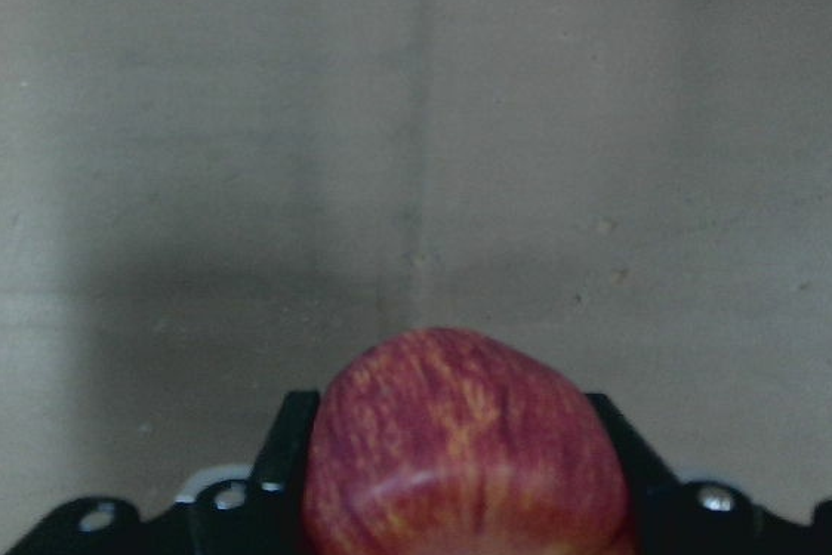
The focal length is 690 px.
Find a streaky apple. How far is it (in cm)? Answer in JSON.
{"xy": [455, 449], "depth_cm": 10.8}
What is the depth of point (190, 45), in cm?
18.5
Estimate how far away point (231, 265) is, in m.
0.195
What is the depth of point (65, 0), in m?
0.184
